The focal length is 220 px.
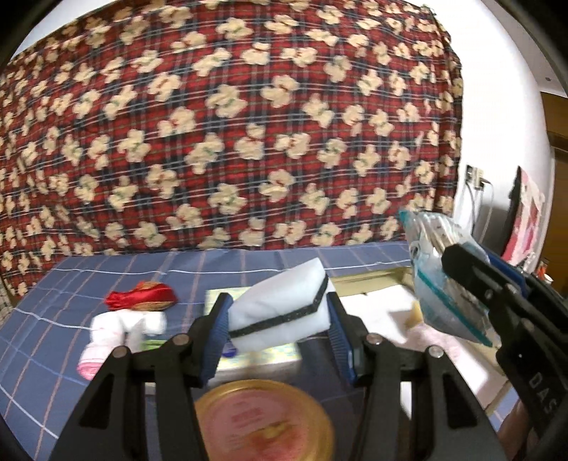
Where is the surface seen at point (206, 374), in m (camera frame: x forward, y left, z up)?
(0.067, 0.026, -0.049)

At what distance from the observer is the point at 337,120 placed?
420 mm

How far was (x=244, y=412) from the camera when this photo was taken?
12.6cm

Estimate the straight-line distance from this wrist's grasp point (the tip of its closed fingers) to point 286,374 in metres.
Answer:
0.110

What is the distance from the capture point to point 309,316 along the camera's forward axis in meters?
0.094

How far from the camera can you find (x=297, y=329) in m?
0.095

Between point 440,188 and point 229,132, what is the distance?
0.641m

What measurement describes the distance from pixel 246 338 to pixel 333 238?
487mm

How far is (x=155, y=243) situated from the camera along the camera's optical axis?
449 mm

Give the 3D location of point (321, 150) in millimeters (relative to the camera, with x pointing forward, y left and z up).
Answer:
(442, -95, 203)

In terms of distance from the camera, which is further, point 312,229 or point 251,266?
point 312,229

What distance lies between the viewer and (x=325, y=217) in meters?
0.526

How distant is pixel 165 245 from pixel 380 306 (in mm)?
461

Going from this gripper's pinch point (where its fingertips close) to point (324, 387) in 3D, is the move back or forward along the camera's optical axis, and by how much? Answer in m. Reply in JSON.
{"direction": "forward", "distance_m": 0.064}

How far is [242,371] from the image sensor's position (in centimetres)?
17.0

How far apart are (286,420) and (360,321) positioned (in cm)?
10.5

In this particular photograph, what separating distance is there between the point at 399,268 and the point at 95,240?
0.700m

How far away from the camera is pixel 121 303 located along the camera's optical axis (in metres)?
0.243

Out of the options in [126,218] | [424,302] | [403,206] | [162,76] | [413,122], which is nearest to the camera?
[424,302]

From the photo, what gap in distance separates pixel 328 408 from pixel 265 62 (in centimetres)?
56.4

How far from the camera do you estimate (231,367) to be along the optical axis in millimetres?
168

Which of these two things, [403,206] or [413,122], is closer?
[413,122]

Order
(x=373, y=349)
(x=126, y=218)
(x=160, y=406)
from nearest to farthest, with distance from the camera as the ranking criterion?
(x=160, y=406) < (x=373, y=349) < (x=126, y=218)

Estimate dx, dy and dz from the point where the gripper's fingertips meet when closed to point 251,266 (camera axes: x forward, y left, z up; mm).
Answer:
(306, 53, -14)

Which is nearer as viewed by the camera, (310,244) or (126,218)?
(126,218)

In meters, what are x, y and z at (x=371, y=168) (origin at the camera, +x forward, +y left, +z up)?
(0.493, -0.236, 0.187)

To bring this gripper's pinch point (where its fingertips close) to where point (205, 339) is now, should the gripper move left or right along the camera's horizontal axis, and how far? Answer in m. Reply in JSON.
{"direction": "left", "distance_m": 0.028}
